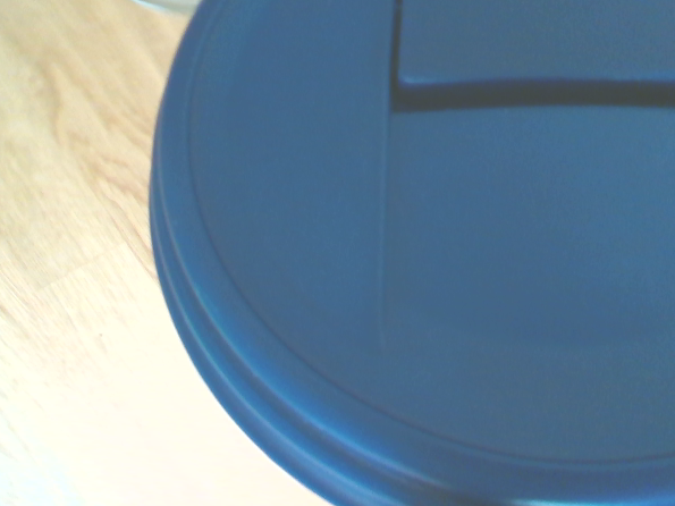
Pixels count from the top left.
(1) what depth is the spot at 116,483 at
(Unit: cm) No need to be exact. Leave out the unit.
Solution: 42
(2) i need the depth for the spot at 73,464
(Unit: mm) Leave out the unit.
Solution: 410
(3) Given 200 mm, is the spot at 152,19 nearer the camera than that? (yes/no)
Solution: no
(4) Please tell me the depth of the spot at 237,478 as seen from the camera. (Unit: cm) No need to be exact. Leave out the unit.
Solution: 45
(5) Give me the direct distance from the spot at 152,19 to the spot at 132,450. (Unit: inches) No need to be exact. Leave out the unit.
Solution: 10
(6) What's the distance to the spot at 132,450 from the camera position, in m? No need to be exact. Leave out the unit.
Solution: 0.42
